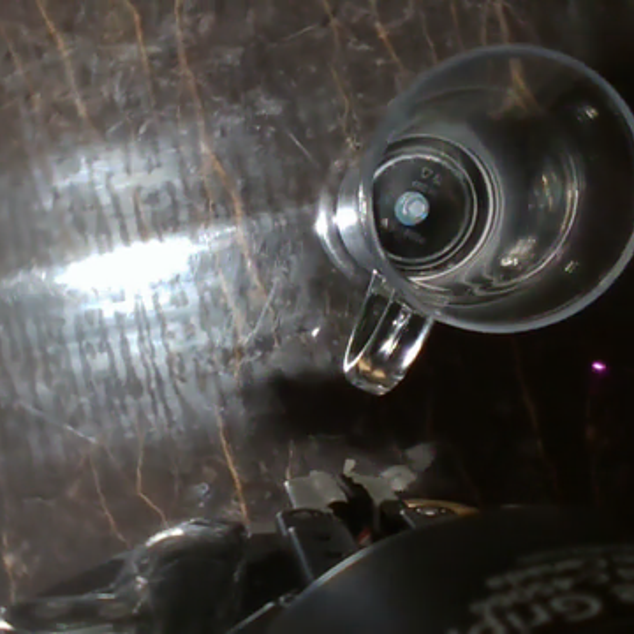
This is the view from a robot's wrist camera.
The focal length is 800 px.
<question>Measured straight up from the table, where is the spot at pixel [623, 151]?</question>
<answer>12.1cm</answer>
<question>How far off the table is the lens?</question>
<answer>39.1cm</answer>
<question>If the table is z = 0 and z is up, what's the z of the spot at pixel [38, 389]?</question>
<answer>0.0cm</answer>
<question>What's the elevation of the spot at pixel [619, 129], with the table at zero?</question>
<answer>12.3cm</answer>
